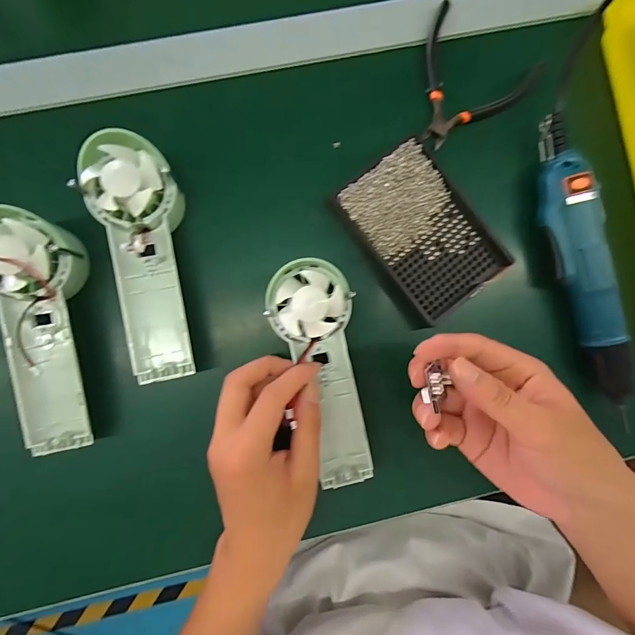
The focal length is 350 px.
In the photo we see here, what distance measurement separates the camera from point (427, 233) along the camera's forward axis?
290mm

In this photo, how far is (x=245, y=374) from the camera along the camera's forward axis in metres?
0.254

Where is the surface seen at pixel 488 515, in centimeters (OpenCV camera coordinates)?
(20.1, 23.2, 40.7)

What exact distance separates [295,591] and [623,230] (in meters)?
0.481

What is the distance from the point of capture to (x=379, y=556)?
0.348m

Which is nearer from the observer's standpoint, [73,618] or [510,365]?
[510,365]

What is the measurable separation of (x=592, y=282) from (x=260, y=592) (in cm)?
34.5

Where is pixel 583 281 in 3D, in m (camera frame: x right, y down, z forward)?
(0.218, -0.030, 0.285)

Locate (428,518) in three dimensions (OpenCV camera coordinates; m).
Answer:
(0.119, 0.216, 0.374)

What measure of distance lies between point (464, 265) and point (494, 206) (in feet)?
0.271

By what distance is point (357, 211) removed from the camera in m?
0.276

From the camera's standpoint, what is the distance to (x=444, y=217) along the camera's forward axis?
0.293 metres

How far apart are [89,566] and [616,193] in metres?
0.991

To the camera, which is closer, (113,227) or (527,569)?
(113,227)

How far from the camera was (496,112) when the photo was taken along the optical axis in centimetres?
31.0

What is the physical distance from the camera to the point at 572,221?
0.281 metres

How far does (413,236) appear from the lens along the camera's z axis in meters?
0.287

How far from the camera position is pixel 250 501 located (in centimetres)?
22.9

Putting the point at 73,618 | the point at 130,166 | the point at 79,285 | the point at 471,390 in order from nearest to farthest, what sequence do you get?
the point at 471,390
the point at 130,166
the point at 79,285
the point at 73,618

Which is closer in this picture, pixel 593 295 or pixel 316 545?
pixel 593 295

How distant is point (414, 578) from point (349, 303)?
11.10 inches

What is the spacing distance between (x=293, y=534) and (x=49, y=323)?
0.778 feet

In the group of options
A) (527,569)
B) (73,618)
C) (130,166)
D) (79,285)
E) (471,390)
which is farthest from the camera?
(73,618)
